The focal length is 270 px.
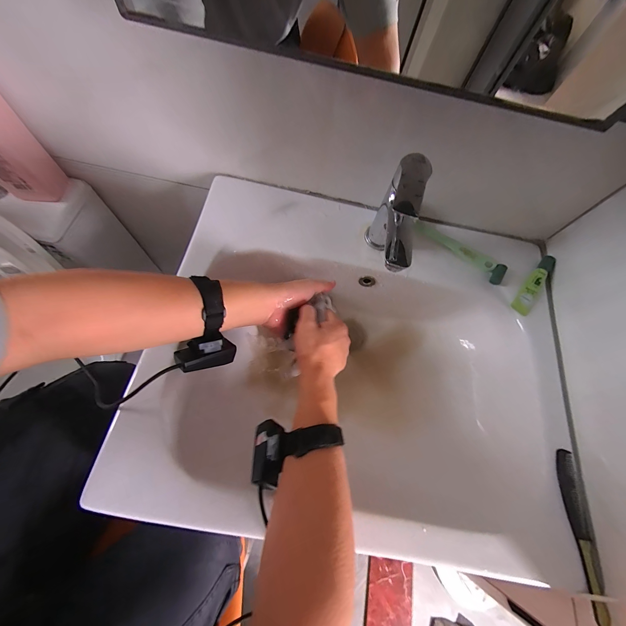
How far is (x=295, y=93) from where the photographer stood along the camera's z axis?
330 millimetres

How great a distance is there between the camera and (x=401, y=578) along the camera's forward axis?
0.94m

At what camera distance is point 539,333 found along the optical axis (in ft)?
1.41

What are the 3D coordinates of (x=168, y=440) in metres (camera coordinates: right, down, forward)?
(-0.178, 0.157, 0.335)

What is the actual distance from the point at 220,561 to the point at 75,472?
0.731 feet

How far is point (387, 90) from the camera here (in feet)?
1.26

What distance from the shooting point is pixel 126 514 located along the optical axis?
29.7 centimetres

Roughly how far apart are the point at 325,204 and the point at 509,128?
0.32 m

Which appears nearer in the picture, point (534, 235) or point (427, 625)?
point (534, 235)

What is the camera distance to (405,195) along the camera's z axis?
306mm

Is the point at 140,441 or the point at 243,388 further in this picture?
the point at 243,388

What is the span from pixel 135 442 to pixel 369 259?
16.57 inches

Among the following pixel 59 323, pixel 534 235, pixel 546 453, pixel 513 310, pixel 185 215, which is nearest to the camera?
pixel 59 323

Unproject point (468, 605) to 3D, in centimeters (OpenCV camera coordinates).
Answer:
(50.5, 95.2, 88.3)

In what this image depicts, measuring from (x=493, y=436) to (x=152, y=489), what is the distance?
465 millimetres

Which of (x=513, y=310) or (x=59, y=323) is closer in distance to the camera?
(x=59, y=323)

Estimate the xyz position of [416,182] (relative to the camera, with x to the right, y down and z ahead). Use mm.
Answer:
(120, -152, 316)

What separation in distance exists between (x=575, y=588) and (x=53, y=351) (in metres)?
0.60

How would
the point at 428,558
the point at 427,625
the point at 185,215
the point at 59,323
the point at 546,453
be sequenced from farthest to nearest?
the point at 427,625, the point at 185,215, the point at 546,453, the point at 428,558, the point at 59,323

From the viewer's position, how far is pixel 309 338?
36.3cm

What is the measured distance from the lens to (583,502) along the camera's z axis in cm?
34.3

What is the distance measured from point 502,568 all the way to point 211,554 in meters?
0.34

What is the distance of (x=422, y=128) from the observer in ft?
1.51
